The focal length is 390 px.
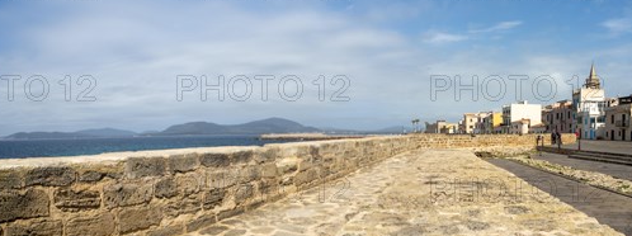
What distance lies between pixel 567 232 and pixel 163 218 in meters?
4.51

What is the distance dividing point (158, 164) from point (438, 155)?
49.2ft

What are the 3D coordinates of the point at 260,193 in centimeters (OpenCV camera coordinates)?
(-78, 105, 544)

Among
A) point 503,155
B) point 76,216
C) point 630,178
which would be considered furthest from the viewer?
point 503,155

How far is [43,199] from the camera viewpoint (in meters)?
3.13

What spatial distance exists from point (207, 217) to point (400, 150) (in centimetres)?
1473

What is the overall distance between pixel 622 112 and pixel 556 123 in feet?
65.0

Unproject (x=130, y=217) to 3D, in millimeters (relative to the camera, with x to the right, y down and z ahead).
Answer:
(-1771, 948, 3665)

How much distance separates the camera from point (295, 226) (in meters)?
4.58

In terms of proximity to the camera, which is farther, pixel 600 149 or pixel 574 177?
pixel 600 149

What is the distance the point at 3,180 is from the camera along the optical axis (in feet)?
9.65

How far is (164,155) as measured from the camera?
4004mm

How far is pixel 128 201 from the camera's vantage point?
3.66 m

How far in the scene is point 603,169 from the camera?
17.5 meters

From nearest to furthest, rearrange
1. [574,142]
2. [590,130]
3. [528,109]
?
[574,142] < [590,130] < [528,109]

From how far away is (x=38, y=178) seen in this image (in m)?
3.10

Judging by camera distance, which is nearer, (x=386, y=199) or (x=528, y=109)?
(x=386, y=199)

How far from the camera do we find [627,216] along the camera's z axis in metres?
6.57

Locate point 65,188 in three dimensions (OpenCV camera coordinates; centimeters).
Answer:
(-212, 59, 323)

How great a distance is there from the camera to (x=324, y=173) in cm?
770

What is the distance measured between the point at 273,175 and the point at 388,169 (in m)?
5.63

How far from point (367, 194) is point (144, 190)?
3886 millimetres

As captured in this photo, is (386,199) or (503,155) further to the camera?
(503,155)
